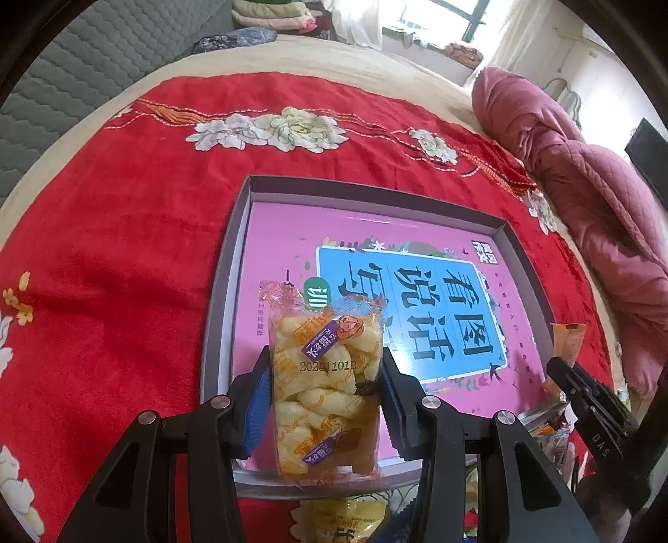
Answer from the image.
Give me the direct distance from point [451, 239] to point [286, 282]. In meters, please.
0.183

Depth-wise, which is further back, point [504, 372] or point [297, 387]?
point [504, 372]

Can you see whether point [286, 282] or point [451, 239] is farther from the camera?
point [451, 239]

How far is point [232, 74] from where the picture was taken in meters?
0.372

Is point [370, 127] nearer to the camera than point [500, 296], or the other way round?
point [500, 296]

